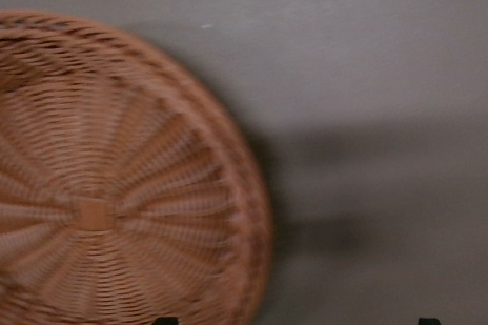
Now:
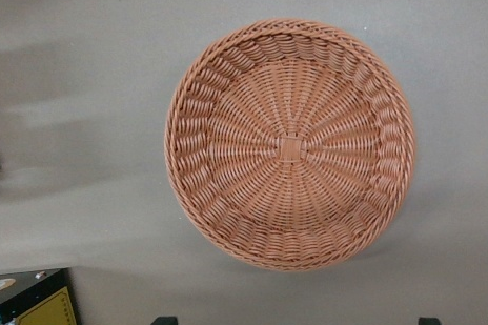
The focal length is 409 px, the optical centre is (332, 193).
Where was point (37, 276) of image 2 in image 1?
out of view
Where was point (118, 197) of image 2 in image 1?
out of view
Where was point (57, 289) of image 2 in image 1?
out of view
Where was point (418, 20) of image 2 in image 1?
[293, 16]
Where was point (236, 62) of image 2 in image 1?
out of view
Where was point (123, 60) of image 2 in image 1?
out of view
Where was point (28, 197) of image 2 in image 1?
out of view
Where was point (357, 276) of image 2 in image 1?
out of view
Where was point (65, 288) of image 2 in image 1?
out of view
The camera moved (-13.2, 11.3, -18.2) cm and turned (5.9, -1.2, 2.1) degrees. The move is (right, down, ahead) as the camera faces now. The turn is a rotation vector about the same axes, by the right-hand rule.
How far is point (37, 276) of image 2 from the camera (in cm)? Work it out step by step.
In image 1: out of view, so can't triangulate
Estimated depth ≈ 52.9 cm
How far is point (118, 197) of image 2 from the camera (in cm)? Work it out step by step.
In image 1: out of view, so can't triangulate
Estimated depth ≈ 54.1 cm
